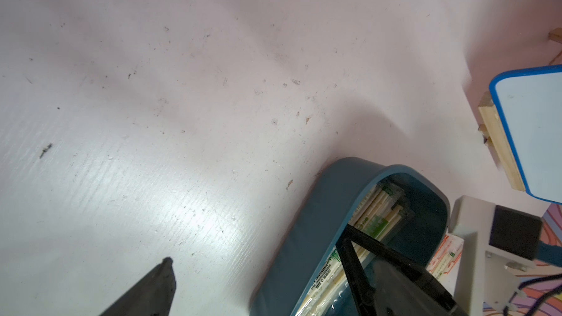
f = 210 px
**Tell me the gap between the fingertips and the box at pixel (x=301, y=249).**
10.9 centimetres

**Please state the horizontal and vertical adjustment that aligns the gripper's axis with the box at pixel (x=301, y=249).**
2.9 centimetres right, 7.2 centimetres down

